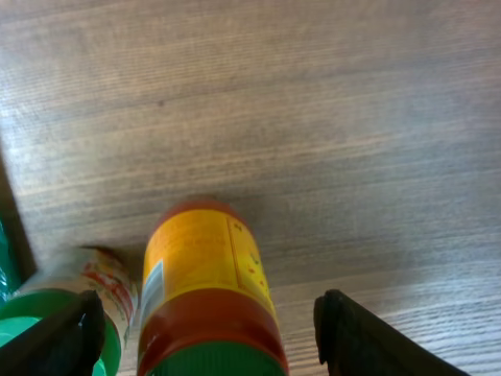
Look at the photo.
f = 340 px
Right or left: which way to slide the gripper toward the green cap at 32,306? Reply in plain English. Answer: left
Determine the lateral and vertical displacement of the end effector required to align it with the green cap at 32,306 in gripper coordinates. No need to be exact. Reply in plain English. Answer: Shift 78 millimeters to the left and 39 millimeters down.
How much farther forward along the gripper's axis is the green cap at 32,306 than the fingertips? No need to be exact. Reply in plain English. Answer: 39 millimeters.
